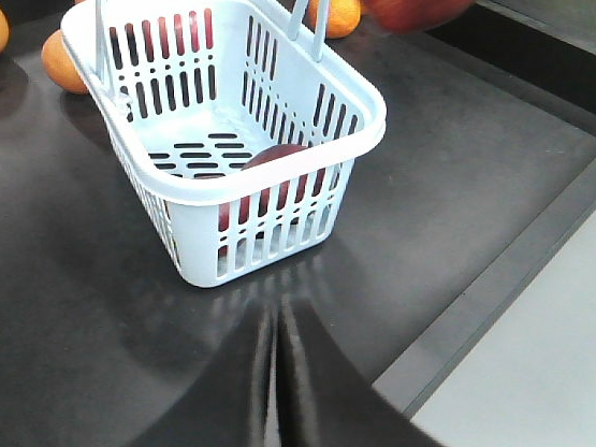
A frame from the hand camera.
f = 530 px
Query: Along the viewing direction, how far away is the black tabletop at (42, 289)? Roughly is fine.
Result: approx. 44 centimetres
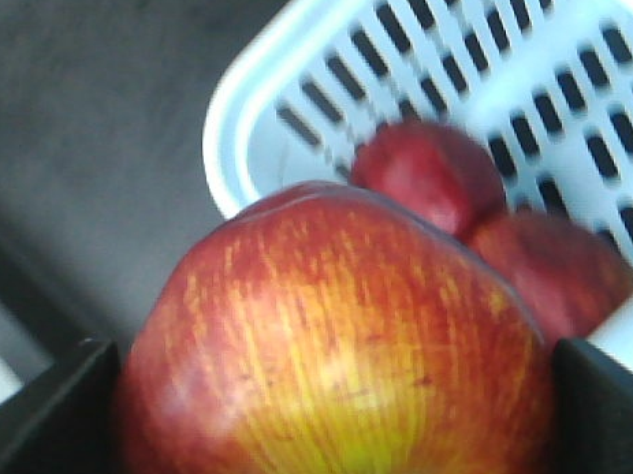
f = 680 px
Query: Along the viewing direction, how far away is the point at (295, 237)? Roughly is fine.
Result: approx. 10 centimetres
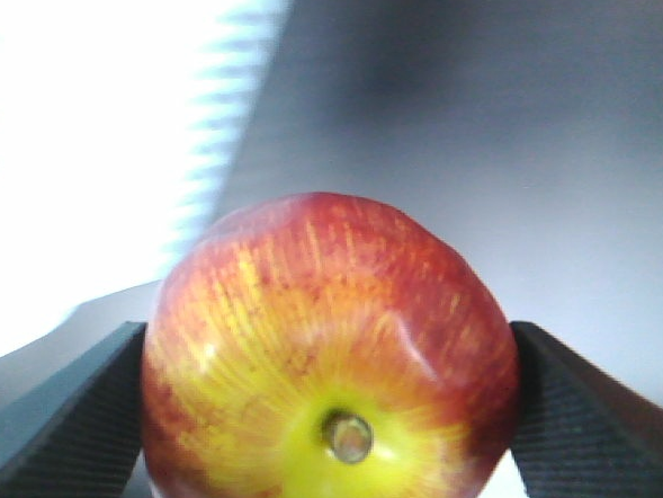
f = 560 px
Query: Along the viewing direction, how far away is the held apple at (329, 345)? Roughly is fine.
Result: approx. 10 centimetres
